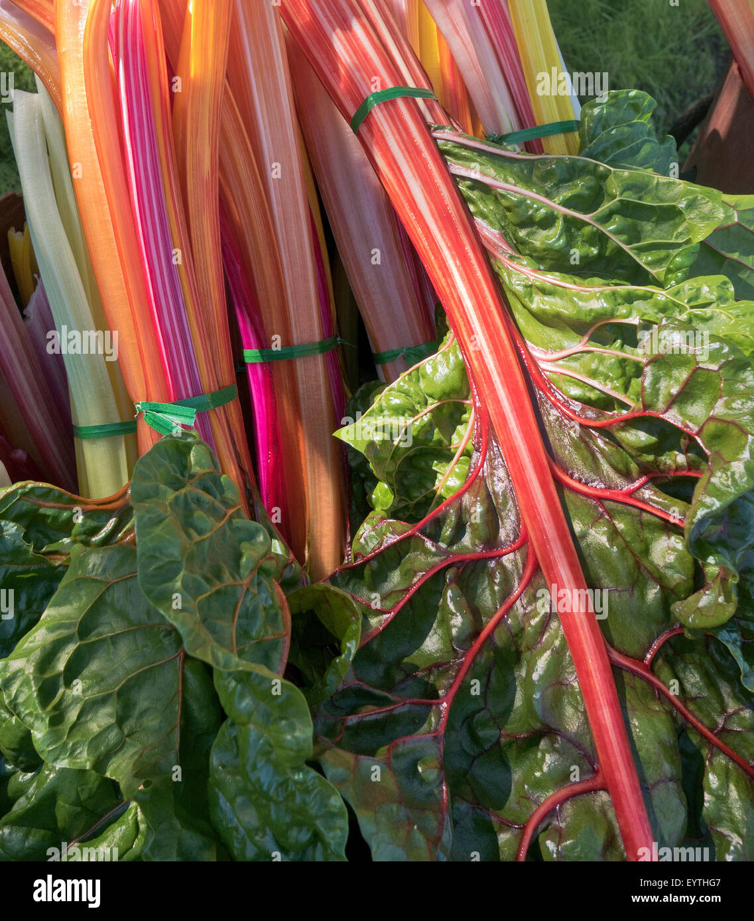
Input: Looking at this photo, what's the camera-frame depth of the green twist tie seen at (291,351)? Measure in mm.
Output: I'd estimate 539 mm.
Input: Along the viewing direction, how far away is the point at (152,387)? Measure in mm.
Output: I'd estimate 489 mm.
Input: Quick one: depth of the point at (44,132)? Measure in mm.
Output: 523 mm or so.
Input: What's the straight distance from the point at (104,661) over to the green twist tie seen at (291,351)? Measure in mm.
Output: Somewhere around 187 mm.
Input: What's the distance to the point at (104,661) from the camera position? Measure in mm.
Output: Looks like 433 mm.
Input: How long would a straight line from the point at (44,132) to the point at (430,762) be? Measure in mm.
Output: I'd say 353 mm.
